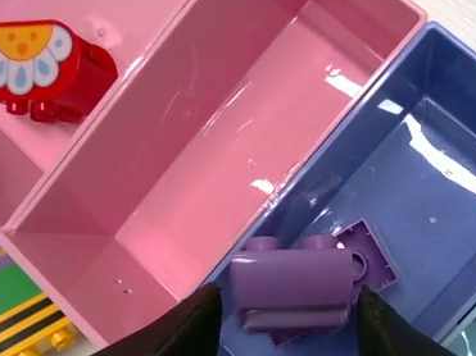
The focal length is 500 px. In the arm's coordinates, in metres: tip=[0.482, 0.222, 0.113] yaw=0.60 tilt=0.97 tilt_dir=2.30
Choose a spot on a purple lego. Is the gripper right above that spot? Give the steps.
Purple lego: pixel (293, 282)
Going straight down, the gripper lands at: (288, 296)
Offset right in the image ~ 0.001 m
Offset up in the image ~ 0.004 m
Image right, in the arm's axes = (cos(yaw), sin(yaw)) = (cos(0.60), sin(0.60)) = (0.825, 0.565)
Image up, in the arm's axes = (-sin(yaw), cos(yaw)) = (-0.565, 0.825)
Move = offset right * image right + offset up * image up = 0.001 * (0.825, 0.565) + 0.004 * (-0.565, 0.825) = (-0.001, 0.004) m
New position = tip + move = (0.482, 0.222) + (-0.001, 0.004) = (0.481, 0.226) m
Length of the move = sqrt((-0.001)**2 + 0.004**2) = 0.004 m
Lined up (within 0.02 m)? 0.004 < 0.02, so yes
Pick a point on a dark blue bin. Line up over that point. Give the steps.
Dark blue bin: pixel (475, 170)
Going straight down, the gripper lands at: (288, 296)
Offset right in the image ~ 0.067 m
Offset up in the image ~ 0.054 m
Image right, in the arm's axes = (cos(yaw), sin(yaw)) = (cos(0.60), sin(0.60)) = (0.825, 0.565)
Image up, in the arm's axes = (-sin(yaw), cos(yaw)) = (-0.565, 0.825)
Move = offset right * image right + offset up * image up = 0.067 * (0.825, 0.565) + 0.054 * (-0.565, 0.825) = (0.025, 0.082) m
New position = tip + move = (0.482, 0.222) + (0.025, 0.082) = (0.507, 0.304) m
Length of the move = sqrt(0.025**2 + 0.082**2) = 0.086 m
Lined up to begin with (within 0.02 m)? 0.086 >= 0.02, so no
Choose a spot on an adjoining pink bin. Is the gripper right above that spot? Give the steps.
Adjoining pink bin: pixel (218, 118)
Going straight down, the gripper lands at: (288, 296)
Offset right in the image ~ -0.057 m
Offset up in the image ~ 0.085 m
Image right, in the arm's axes = (cos(yaw), sin(yaw)) = (cos(0.60), sin(0.60)) = (0.825, 0.565)
Image up, in the arm's axes = (-sin(yaw), cos(yaw)) = (-0.565, 0.825)
Move = offset right * image right + offset up * image up = -0.057 * (0.825, 0.565) + 0.085 * (-0.565, 0.825) = (-0.095, 0.038) m
New position = tip + move = (0.482, 0.222) + (-0.095, 0.038) = (0.387, 0.260) m
Length of the move = sqrt((-0.095)**2 + 0.038**2) = 0.102 m
Lined up (within 0.02 m)? 0.102 >= 0.02, so no
